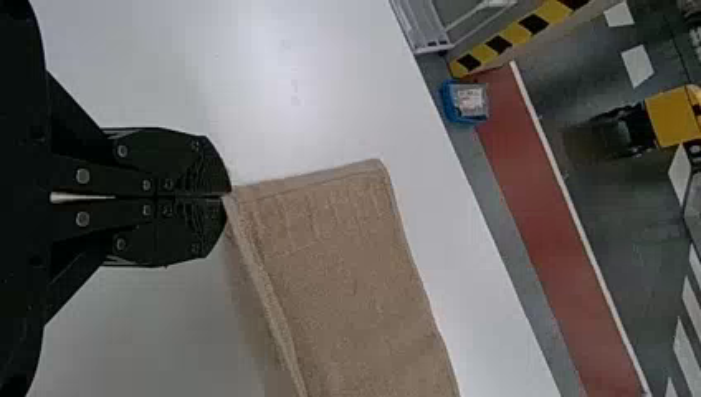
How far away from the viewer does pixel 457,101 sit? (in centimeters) 195
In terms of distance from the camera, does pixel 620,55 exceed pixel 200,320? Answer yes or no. Yes.
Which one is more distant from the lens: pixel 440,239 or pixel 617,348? pixel 617,348
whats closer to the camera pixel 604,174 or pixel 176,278 pixel 176,278
